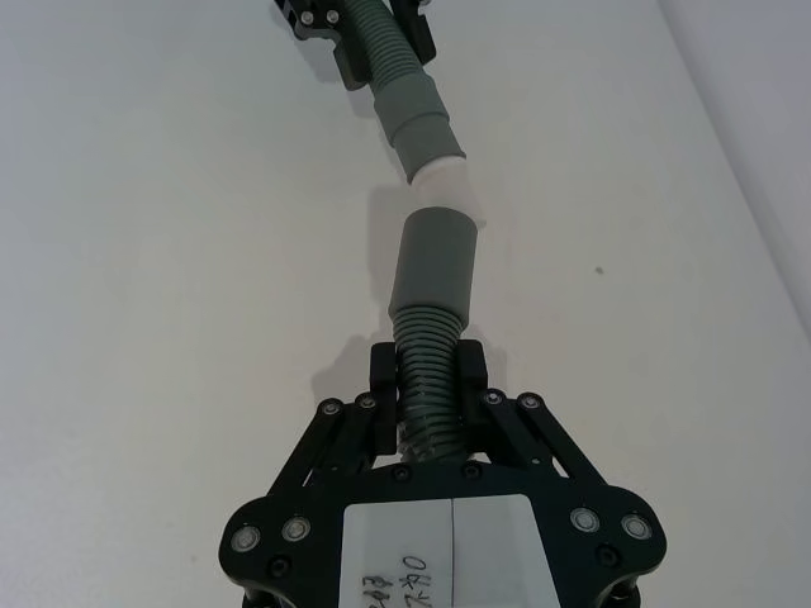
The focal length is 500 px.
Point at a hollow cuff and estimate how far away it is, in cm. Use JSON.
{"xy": [440, 260], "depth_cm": 17.4}
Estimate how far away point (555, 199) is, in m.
0.270
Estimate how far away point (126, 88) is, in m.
0.237
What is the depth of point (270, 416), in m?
0.210
